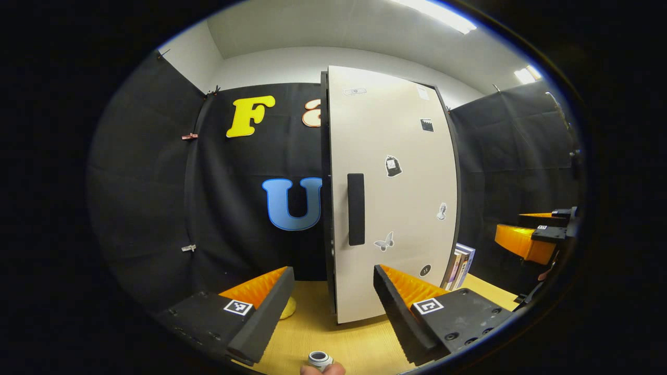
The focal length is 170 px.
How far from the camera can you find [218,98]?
0.81 metres

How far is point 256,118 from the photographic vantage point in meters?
0.86

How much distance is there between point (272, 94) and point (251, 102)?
14.6 centimetres

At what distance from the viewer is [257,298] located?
8.3 cm

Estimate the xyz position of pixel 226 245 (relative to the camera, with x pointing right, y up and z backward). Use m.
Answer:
(-0.623, -0.370, -0.792)

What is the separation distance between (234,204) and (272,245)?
32.6 cm

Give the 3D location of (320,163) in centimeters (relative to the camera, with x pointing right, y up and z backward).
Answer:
(-6.1, 16.0, -88.8)

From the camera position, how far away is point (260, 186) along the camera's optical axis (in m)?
0.83

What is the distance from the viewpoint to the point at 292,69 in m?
0.91

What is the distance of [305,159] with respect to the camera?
0.88m

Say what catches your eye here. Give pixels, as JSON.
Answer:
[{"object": "yellow coaster", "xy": [288, 308]}, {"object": "beige cabinet door", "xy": [396, 198]}, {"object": "black upright handle", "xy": [356, 208]}]

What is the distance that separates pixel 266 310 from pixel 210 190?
975 mm

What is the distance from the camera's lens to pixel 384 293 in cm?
10.4

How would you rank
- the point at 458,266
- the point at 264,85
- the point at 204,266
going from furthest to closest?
the point at 264,85 → the point at 204,266 → the point at 458,266

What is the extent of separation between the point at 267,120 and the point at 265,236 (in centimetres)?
75.5

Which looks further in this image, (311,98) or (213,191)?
(311,98)

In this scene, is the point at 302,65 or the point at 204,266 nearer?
the point at 204,266

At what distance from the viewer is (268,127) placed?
86.2 cm
